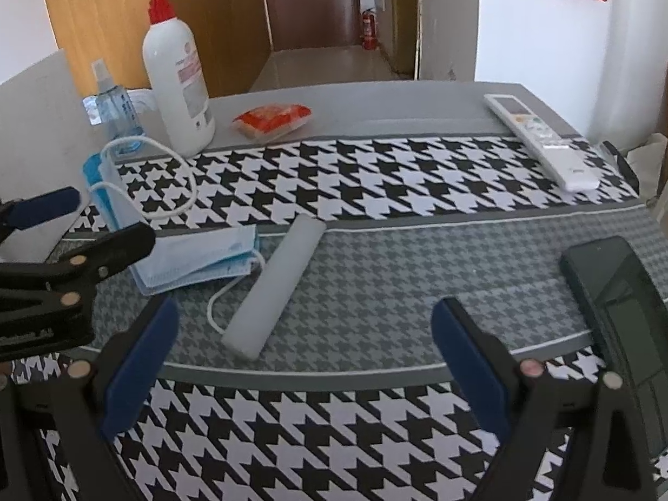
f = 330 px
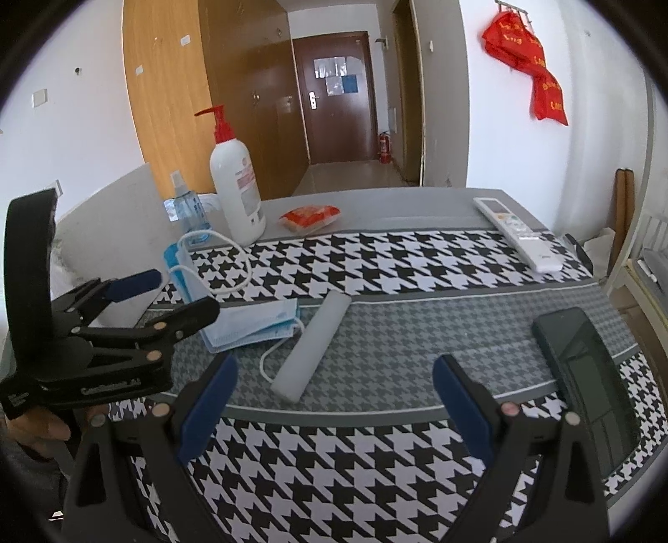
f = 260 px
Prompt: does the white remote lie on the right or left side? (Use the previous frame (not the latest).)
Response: right

